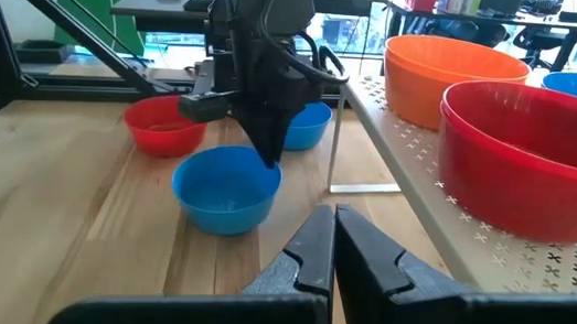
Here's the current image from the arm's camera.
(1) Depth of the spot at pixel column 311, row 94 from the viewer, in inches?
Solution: 13.3 inches
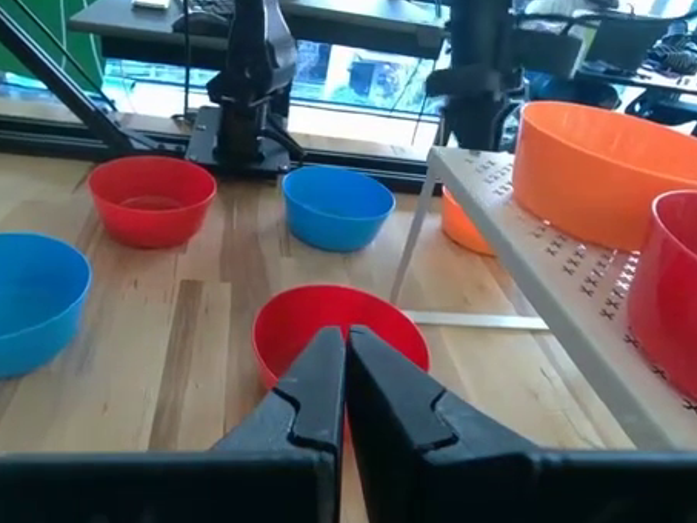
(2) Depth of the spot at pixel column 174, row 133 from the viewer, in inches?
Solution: 26.5 inches
